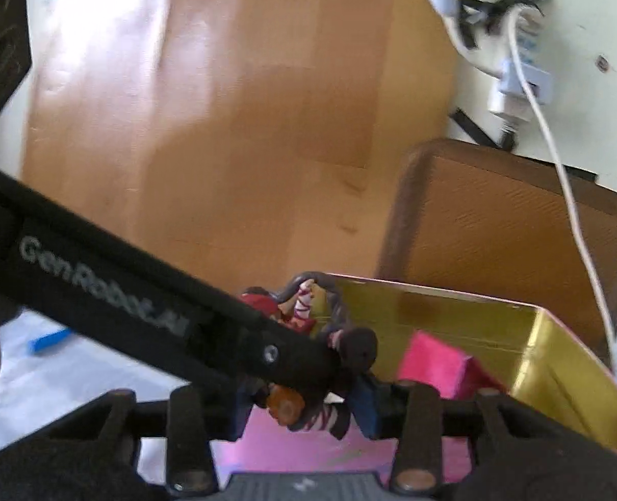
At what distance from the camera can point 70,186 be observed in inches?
21.66

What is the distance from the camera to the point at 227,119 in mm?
464

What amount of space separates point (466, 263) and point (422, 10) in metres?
0.321

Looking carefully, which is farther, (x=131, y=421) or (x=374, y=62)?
(x=374, y=62)

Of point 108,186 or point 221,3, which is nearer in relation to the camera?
point 221,3

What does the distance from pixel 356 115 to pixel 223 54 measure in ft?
0.642

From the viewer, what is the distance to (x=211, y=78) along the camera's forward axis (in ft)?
1.500

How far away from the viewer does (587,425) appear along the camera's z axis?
252 mm

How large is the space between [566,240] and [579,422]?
8.96 inches

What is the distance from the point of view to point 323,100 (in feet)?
1.432

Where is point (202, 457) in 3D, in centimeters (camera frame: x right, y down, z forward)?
(-1.9, 3.8, 6.0)

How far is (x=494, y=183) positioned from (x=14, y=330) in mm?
568

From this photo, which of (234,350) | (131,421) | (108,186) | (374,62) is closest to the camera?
(131,421)

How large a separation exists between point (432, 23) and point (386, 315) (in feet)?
1.220

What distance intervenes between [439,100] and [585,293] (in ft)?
1.020

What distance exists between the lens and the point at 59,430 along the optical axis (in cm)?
6.2

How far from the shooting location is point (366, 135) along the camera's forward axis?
0.438m

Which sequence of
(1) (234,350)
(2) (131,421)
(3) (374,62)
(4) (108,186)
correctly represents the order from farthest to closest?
1. (4) (108,186)
2. (3) (374,62)
3. (1) (234,350)
4. (2) (131,421)

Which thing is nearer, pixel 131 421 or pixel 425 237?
pixel 131 421

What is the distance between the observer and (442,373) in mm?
276

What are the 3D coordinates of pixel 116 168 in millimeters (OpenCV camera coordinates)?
(-290, -129, 518)

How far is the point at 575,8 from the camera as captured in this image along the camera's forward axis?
1.162 ft

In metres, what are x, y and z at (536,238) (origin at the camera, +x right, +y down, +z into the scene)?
(0.278, -0.020, 0.406)
